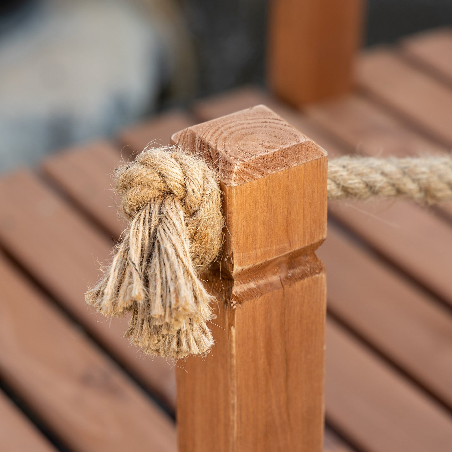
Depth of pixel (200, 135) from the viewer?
66.5 cm
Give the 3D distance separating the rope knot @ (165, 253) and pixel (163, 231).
1.6 cm
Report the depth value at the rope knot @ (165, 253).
60.9 cm
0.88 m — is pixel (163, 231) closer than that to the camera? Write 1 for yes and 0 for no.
1
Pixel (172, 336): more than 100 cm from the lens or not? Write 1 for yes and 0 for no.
0
